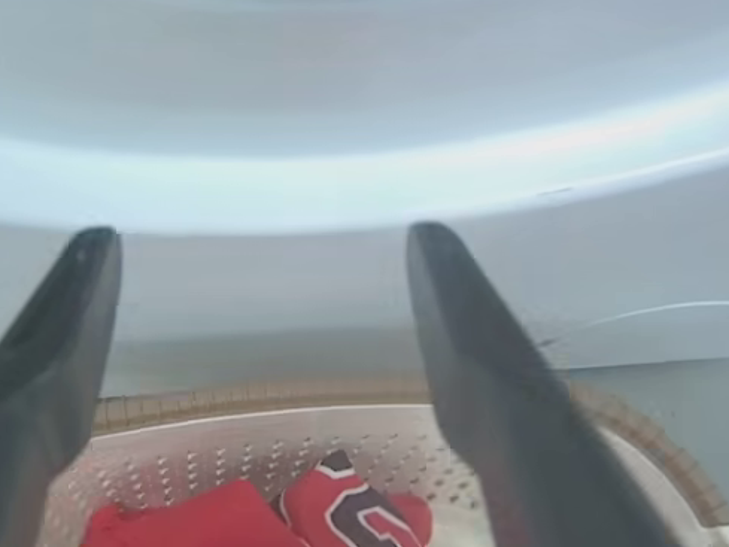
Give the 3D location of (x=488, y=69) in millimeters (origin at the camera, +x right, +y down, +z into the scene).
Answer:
(32, -53, 191)

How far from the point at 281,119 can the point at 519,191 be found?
0.242 feet

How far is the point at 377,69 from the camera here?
0.186 m

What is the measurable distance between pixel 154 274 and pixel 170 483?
0.112 meters

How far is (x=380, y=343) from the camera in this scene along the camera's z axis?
1.058 ft

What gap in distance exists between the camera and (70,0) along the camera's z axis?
15.1 centimetres

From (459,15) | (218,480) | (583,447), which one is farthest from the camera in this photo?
(218,480)

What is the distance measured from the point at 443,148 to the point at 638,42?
5.8cm

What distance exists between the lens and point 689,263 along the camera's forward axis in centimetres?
27.2

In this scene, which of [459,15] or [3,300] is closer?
[459,15]

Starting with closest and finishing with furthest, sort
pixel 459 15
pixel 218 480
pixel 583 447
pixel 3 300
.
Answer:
pixel 583 447
pixel 459 15
pixel 3 300
pixel 218 480

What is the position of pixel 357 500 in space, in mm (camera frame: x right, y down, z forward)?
(-5, 97, 327)

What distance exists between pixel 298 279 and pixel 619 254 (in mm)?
109

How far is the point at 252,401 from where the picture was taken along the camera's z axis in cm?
28.3

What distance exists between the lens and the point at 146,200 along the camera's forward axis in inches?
8.01

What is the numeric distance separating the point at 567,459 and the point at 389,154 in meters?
0.152

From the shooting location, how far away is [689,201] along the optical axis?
226 mm

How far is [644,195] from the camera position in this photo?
0.222 m

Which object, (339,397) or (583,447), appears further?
(339,397)

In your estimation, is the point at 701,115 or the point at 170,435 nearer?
the point at 701,115

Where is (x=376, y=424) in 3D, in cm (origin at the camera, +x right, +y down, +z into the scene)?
(0.3, 6.0, 30.2)

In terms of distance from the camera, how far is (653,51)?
7.52 inches
